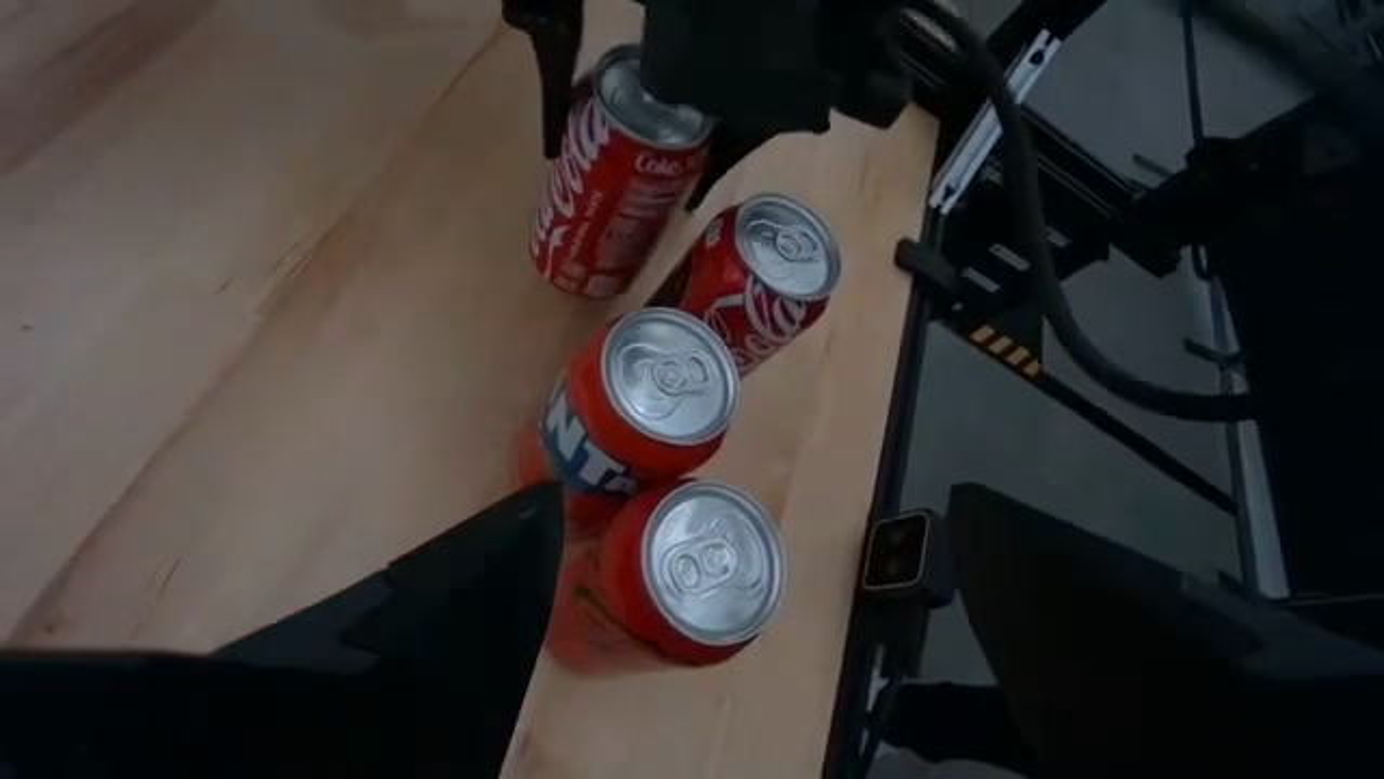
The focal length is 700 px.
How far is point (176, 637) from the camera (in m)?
0.261
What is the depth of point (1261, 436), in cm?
228.7
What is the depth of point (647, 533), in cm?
22.8
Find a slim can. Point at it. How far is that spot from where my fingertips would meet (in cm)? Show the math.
Where the fingertips would meet: at (761, 519), depth ≈ 11.0 cm
Slim can: at (751, 282), depth ≈ 29.3 cm
Forward = object depth - fingertip depth = 29.3 - 11.0 = 18.3 cm
Right of the fingertips ≈ 1.3 cm
Down from the fingertips ≈ -6.7 cm
Total distance = √(forward² + right² + down²) = √(18.3² + 1.3² + (-6.7)²) = 19.5 cm
